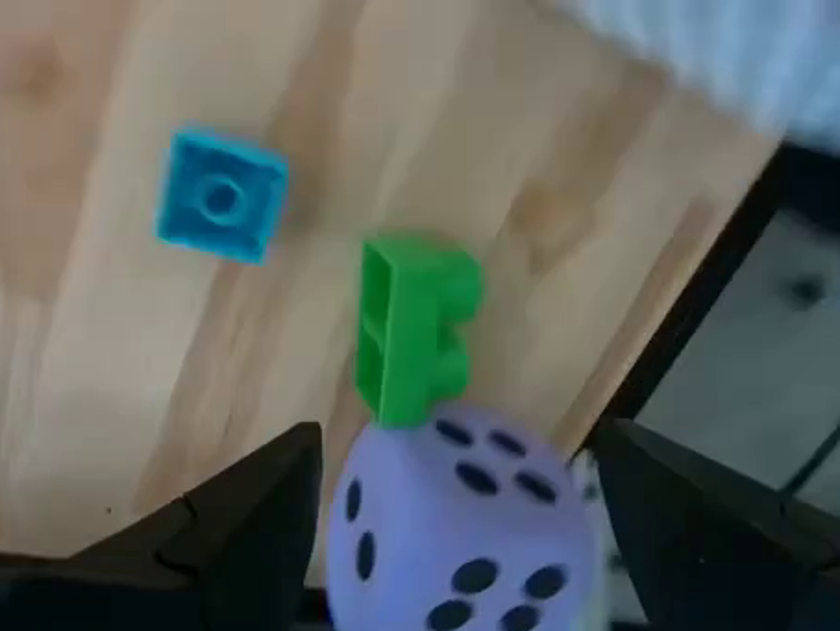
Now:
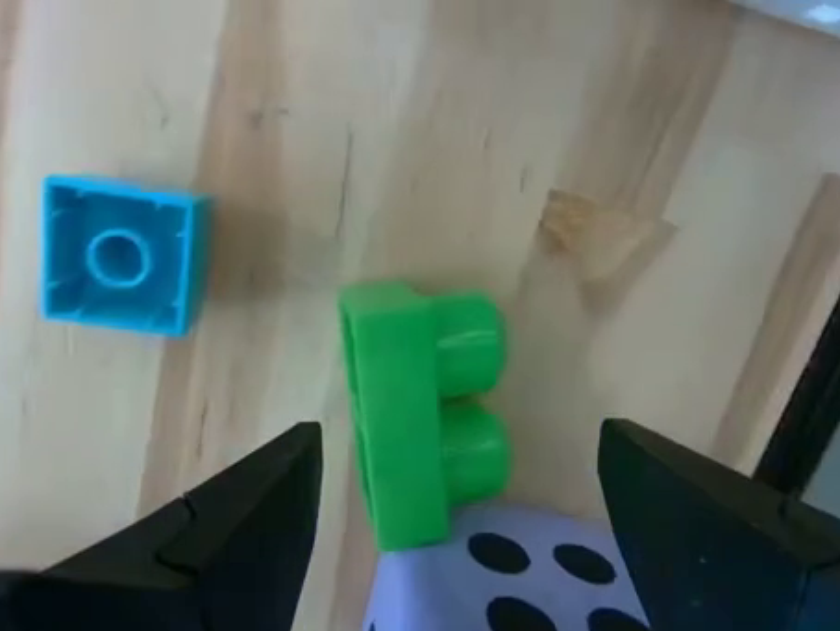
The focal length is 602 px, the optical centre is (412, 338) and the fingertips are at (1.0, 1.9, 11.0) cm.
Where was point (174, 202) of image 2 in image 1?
[275, 168]
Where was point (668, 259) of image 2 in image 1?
[592, 238]
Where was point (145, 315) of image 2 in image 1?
[233, 245]
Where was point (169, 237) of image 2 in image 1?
[262, 191]
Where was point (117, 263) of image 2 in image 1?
[219, 205]
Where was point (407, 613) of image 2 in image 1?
[401, 471]
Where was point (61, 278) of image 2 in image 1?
[175, 211]
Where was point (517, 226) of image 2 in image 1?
[498, 203]
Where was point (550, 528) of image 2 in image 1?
[484, 419]
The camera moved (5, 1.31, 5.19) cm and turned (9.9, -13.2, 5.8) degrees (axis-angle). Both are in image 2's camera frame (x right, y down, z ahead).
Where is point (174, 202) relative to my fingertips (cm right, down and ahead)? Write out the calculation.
Same point in image 1: (275, 168)
Lens distortion: small
With the camera's turn undone = (275, 168) rotated by (-9.9, 13.2, -5.8) degrees = (408, 286)
Parallax in x = 408 - 174 = 234 px
Pixels from centre = 408 - 412 = -4 px
Depth = (focal length · move right - pixels from centre · move ahead) / parallax = (602 · 5 - (-4) · 5.19) / 234 = (3010 - (-20.76)) / 234 = 3030.76 / 234 = 13.0 cm
Right of the camera = (x - centre x) · depth / focal length = (174 - 412) · 13.0 / 602 = -5.1 cm
Down from the camera = (y - centre y) · depth / focal length = (202 - 338) · 13.0 / 602 = -2.9 cm
From the fingertips = (right, down, depth) - fingertips = (-5.1, -2.9, 13.0) - (1.0, 1.9, 11.0) = (-6.1, -4.8, 2.0) cm
Between the fingers? no
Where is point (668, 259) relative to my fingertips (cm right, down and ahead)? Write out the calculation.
Same point in image 1: (592, 238)
Lens distortion: small
With the camera's turn undone = (592, 238) rotated by (-9.9, 13.2, -5.8) degrees = (746, 312)
Parallax in x = 746 - 668 = 78 px
Pixels from centre = 746 - 412 = 334 px
Depth = (focal length · move right - pixels from centre · move ahead) / parallax = (602 · 5 - 334 · 5.19) / 78 = (3010 - 1733.46) / 78 = 1276.54 / 78 = 16.4 cm
Right of the camera = (x - centre x) · depth / focal length = (668 - 412) · 16.4 / 602 = 7.0 cm
Down from the camera = (y - centre y) · depth / focal length = (259 - 338) · 16.4 / 602 = -2.2 cm
From the fingertips = (right, down, depth) - fingertips = (7.0, -2.2, 16.4) - (1.0, 1.9, 11.0) = (6.0, -4.1, 5.4) cm
Between the fingers? no
